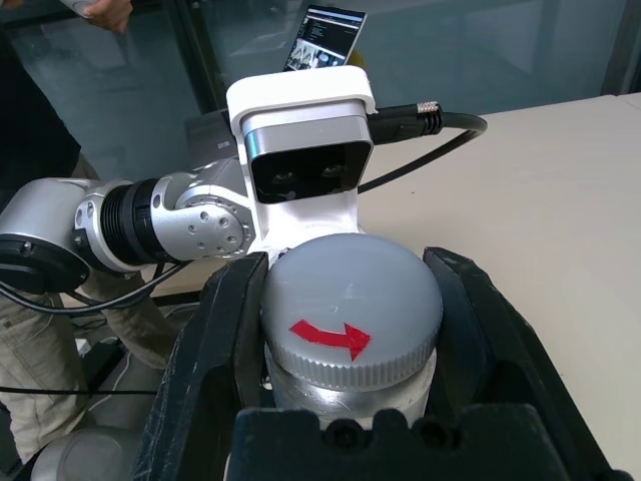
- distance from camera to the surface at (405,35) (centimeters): 100.6
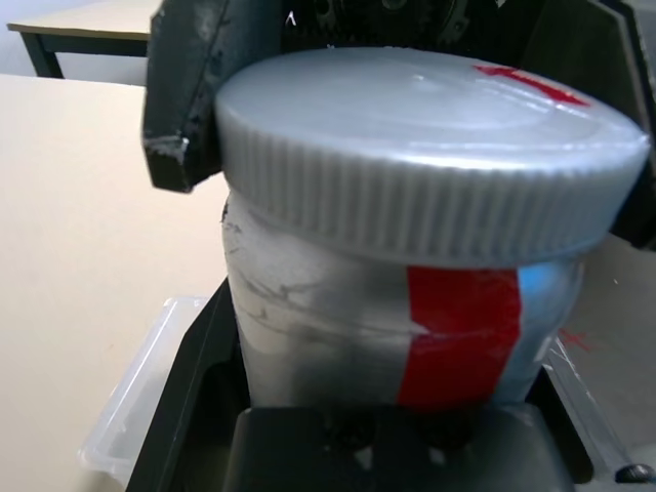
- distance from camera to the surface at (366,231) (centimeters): 5.2
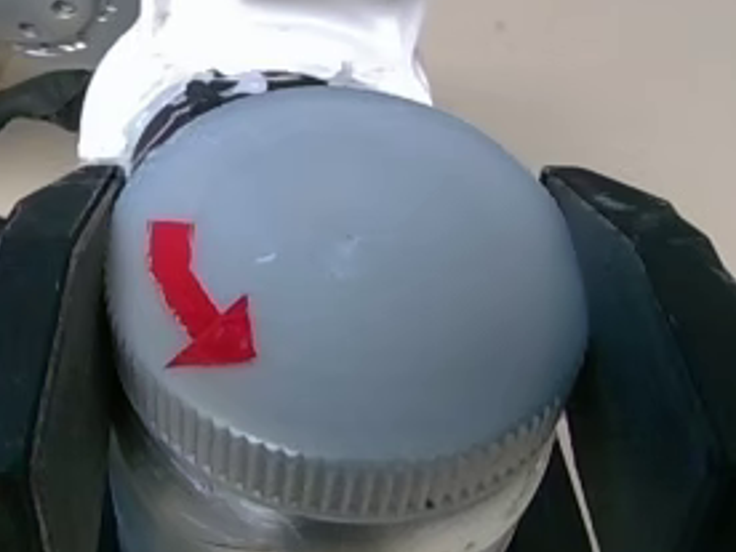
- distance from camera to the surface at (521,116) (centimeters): 49.3
